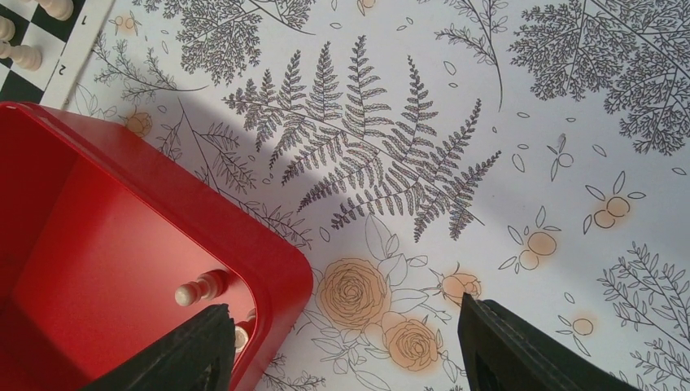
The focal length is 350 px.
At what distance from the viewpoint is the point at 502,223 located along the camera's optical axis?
0.572ft

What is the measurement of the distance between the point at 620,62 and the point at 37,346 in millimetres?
390

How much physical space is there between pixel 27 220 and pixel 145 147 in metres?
0.098

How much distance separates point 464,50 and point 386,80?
4.2 centimetres

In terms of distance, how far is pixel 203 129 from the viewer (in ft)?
0.702

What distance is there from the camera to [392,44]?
0.614 feet

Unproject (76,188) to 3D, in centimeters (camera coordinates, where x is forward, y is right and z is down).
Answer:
(23.3, -18.3, -0.7)

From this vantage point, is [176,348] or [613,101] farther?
[613,101]

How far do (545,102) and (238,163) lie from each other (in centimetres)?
16.9

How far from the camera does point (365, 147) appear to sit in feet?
0.625

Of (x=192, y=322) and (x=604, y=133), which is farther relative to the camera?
(x=604, y=133)

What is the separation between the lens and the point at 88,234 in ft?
0.759

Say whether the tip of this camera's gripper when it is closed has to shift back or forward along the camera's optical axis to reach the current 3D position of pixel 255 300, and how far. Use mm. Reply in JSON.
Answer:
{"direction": "forward", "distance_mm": 43}

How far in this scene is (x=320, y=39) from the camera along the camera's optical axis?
197 millimetres

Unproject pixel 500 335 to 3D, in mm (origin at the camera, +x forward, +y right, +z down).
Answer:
(71, 31, 28)

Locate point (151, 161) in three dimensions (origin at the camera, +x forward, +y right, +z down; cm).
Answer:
(19.6, -11.0, -2.1)

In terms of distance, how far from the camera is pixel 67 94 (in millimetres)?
236

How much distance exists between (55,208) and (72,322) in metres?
0.079

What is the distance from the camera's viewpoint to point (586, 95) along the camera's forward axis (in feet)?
0.543

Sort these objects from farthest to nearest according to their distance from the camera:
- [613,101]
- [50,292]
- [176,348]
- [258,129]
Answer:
1. [50,292]
2. [258,129]
3. [613,101]
4. [176,348]

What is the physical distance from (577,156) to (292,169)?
0.479ft

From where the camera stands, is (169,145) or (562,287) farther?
(169,145)

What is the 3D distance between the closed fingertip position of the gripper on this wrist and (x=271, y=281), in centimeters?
6.6

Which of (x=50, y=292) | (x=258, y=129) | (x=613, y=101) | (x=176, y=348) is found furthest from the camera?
(x=50, y=292)

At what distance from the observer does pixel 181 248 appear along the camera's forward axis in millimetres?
215

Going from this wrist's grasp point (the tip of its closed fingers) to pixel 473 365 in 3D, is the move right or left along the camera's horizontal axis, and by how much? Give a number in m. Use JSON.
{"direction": "right", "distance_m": 0.028}

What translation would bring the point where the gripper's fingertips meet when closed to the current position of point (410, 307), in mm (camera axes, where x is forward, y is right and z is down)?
(90, 32, 24)
